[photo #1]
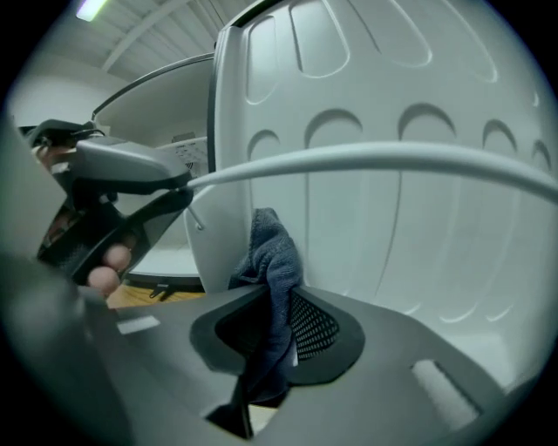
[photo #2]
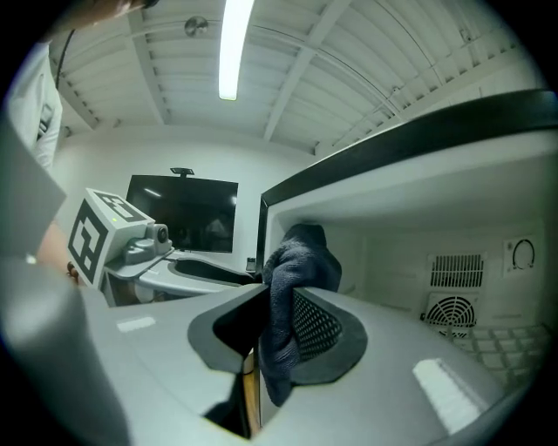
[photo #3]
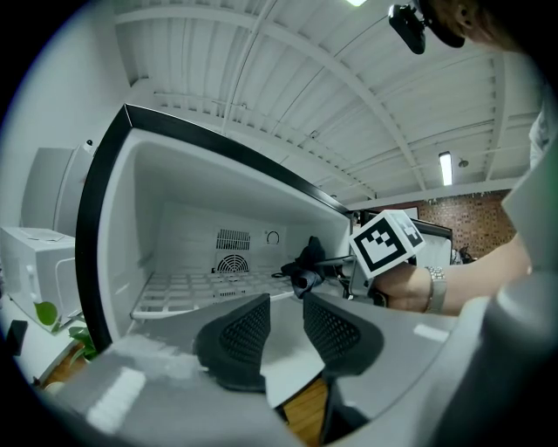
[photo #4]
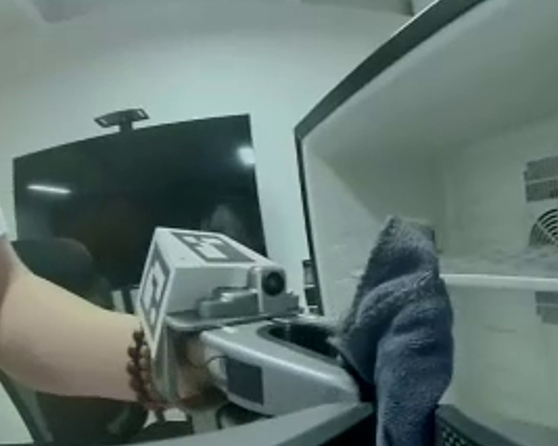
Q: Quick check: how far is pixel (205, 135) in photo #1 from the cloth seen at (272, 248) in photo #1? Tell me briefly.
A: Best guess: 17.2 inches.
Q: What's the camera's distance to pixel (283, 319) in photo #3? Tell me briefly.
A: Somewhere near 15.4 inches.
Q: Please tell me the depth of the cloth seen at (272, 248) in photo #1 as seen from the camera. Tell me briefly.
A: About 4.1 inches from the camera.
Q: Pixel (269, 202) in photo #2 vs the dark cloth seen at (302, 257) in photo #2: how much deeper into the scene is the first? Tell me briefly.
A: Pixel (269, 202) in photo #2 is 1.3 inches farther back.
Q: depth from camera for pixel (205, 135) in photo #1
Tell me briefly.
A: 13.1 inches from the camera.
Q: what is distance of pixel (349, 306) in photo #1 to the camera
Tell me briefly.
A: 2.5 inches, roughly.
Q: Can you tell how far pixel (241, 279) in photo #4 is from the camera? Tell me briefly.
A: Approximately 8.9 inches.
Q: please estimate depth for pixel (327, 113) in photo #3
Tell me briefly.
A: About 57.6 inches from the camera.
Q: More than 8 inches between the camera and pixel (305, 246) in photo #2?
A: no
